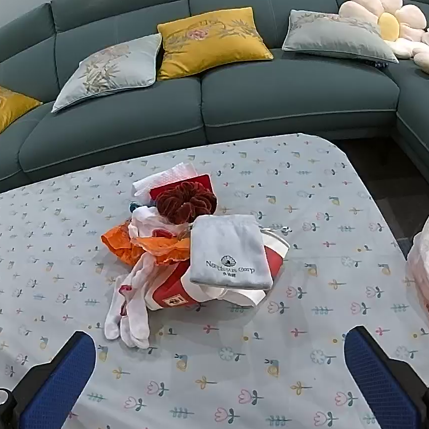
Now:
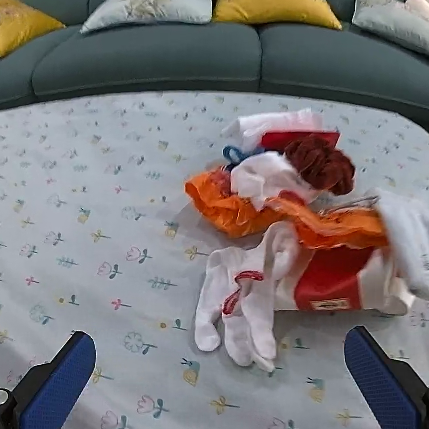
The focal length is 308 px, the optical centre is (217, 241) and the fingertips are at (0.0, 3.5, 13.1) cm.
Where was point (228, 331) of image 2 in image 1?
[123, 326]
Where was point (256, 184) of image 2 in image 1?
[133, 231]
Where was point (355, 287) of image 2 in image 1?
[181, 286]
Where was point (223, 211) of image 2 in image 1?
[126, 250]
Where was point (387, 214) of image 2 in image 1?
[193, 234]
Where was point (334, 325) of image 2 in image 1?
[199, 317]
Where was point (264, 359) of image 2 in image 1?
[138, 340]
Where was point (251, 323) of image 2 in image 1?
[130, 317]
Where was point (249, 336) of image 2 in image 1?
[129, 327]
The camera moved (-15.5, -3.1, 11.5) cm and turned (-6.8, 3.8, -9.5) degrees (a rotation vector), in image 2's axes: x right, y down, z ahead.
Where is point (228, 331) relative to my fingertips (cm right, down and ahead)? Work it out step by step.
Match in image 1: (123, 326)
Lens distortion: too large to triangulate
Depth ~ 22.7 cm
Right of the camera ~ 0.9 cm
Down from the camera ~ 6.9 cm
From the fingertips = (right, down, depth) - fingertips = (0.9, 6.9, 22.7) - (0.0, 3.5, 13.1) = (0.9, 3.4, 9.6) cm
Is that point where the fingertips would close? no
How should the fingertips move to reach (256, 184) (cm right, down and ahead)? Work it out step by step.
Match in image 1: (133, 231)
Lens distortion: small
Without the rotation = (133, 231) rotated by (6.8, -3.8, 9.5) degrees = (115, 178)
Parallax in x = 115 - 256 = -141 px
Pixels from centre = 115 - 217 = -102 px
Depth = (focal length * move right - pixels from centre * move ahead) / parallax = (308 * (-15.5) - (-102) * 11.5) / (-141) = (-4774 - (-1173)) / (-141) = -3601 / (-141) = 25.5 cm
Right of the camera = (x - centre x) * depth / focal length = (256 - 217) * 25.5 / 308 = 3.2 cm
Down from the camera = (y - centre y) * depth / focal length = (184 - 241) * 25.5 / 308 = -4.7 cm
From the fingertips = (right, down, depth) - fingertips = (3.2, -4.7, 25.5) - (0.0, 3.5, 13.1) = (3.2, -8.2, 12.4) cm
Is that point where the fingertips would close? no
